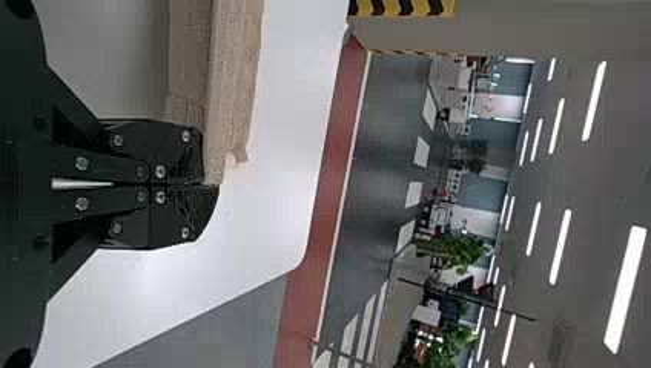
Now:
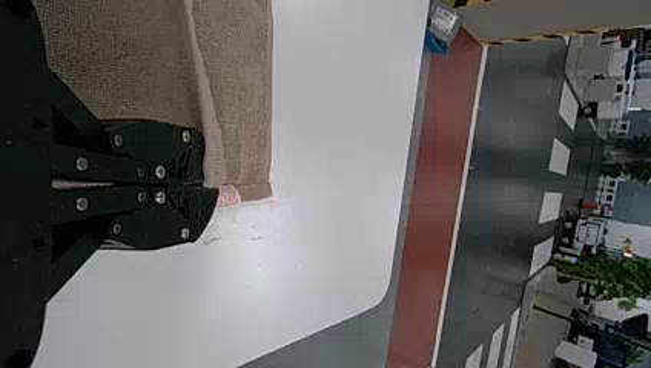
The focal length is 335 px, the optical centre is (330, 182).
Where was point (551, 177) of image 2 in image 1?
[415, 168]
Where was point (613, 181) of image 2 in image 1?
[458, 173]
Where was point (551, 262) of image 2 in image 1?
[412, 241]
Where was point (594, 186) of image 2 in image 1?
[445, 177]
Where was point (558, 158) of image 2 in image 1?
[420, 153]
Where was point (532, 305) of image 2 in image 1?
[396, 277]
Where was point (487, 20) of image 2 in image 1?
[373, 32]
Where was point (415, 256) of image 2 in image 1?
hidden
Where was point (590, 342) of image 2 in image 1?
[436, 304]
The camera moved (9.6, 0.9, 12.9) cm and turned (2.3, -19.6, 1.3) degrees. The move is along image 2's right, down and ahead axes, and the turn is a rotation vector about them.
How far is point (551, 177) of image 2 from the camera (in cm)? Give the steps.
Same point in image 1: (415, 168)
Lens distortion: small
Without the rotation = (415, 168) rotated by (-2.3, 19.6, -1.3) degrees = (554, 177)
Parallax in x = 554 - 551 = 3 px, too small to triangulate
Estimated depth: about 582.3 cm
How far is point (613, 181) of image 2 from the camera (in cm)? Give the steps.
Same point in image 1: (458, 173)
Lens distortion: small
Without the rotation = (458, 173) rotated by (-2.3, 19.6, -1.3) degrees = (616, 181)
Parallax in x = 616 - 613 = 3 px, too small to triangulate
Estimated depth: about 1076.8 cm
